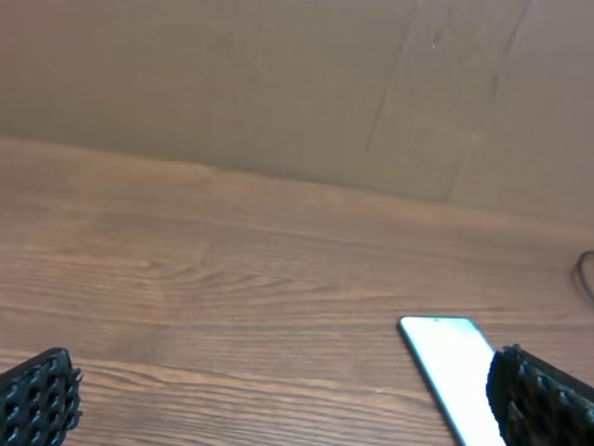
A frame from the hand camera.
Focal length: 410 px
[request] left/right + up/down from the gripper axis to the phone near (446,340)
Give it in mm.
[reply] right 148mm; down 171mm
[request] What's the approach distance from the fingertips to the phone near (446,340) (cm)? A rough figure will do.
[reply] about 20cm
